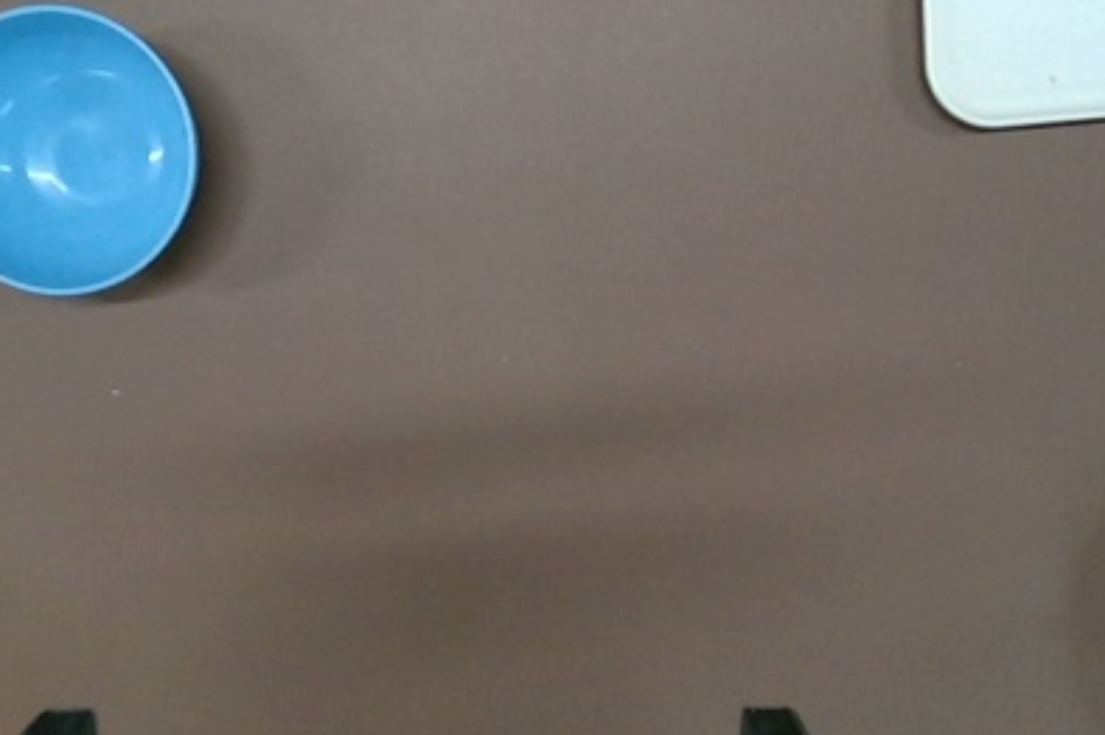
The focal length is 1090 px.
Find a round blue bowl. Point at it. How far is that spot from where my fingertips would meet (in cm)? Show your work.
Where the fingertips would meet: pixel (423, 732), depth ≈ 16.4 cm
Round blue bowl: pixel (54, 133), depth ≈ 54.1 cm
Ahead = object depth - fingertip depth = 54.1 - 16.4 = 37.7 cm
Right of the fingertips ≈ -20.8 cm
Down from the fingertips ≈ -15.6 cm
Total distance = sqrt(ahead^2 + right^2 + down^2) = sqrt(37.7^2 + (-20.8)^2 + (-15.6)^2) = 45.8 cm
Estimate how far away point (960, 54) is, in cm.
53.7
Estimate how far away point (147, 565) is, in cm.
58.2
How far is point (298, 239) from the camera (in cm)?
55.8
